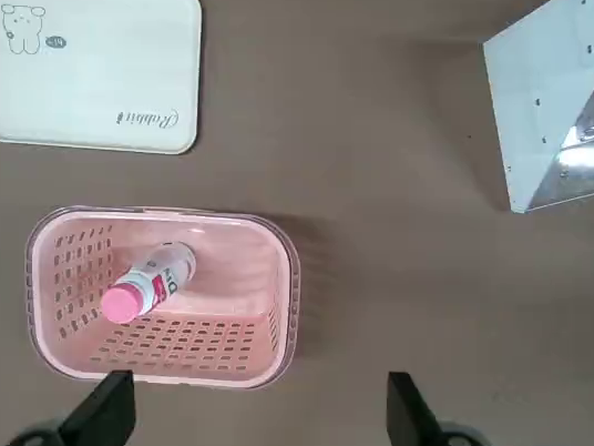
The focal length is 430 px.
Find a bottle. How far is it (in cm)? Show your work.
Position in the image: (155, 279)
Opposite edges: (134, 265), (162, 301)
Size in the image = √((162 − 134)² + (301 − 265)²) = 46 px
Actual size ≈ 5.3 cm
Distance from the camera = focal length × actual size ÷ size in the image = 430 × 5.3 ÷ 46 = 49.5 cm
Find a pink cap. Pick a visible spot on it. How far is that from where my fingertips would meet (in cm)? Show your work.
Where the fingertips would meet: pixel (264, 377), depth ≈ 15.6 cm
Pink cap: pixel (121, 303), depth ≈ 43.5 cm
Ahead = object depth − fingertip depth = 43.5 − 15.6 = 27.9 cm
Right of the fingertips ≈ -15.9 cm
Down from the fingertips ≈ 1.6 cm
Distance = √(ahead² + right² + down²) = √(27.9² + (-15.9)² + 1.6²) = 32.2 cm
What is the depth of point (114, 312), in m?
0.435
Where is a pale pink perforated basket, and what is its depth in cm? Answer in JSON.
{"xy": [224, 332], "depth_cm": 60.7}
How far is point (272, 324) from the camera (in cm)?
58.9
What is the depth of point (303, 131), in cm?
60.8
